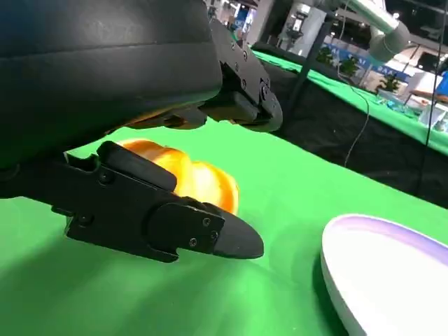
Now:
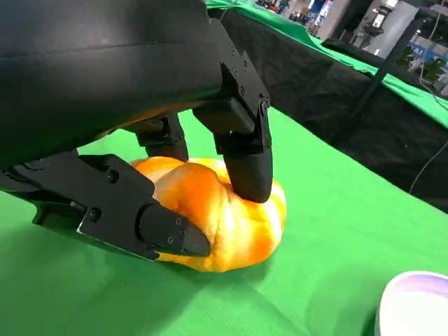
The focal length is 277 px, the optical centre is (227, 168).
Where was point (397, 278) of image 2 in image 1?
[332, 221]
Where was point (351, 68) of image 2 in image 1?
[279, 68]
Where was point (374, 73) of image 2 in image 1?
[299, 70]
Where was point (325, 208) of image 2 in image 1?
[272, 182]
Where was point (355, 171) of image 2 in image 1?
[294, 152]
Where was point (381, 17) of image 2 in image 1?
[299, 21]
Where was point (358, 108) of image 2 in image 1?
[290, 102]
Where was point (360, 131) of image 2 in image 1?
[295, 123]
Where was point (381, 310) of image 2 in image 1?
[323, 241]
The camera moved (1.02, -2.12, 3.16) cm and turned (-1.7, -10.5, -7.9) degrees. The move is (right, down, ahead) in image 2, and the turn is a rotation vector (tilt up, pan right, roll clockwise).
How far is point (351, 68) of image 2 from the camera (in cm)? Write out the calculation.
In image 1: (279, 68)
Lens distortion: small
With the camera's turn undone = (279, 68) rotated by (1.7, 10.5, 7.9) degrees = (350, 65)
Parallax in y = 65 − 68 = -3 px, too small to triangulate
Depth by eye ≈ 76.0 cm
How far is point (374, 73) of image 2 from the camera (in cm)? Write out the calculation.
In image 1: (299, 70)
Lens distortion: small
With the camera's turn undone = (299, 70) rotated by (1.7, 10.5, 7.9) degrees = (373, 69)
Parallax in y = 69 − 73 = -4 px, too small to triangulate
Depth by eye ≈ 75.7 cm
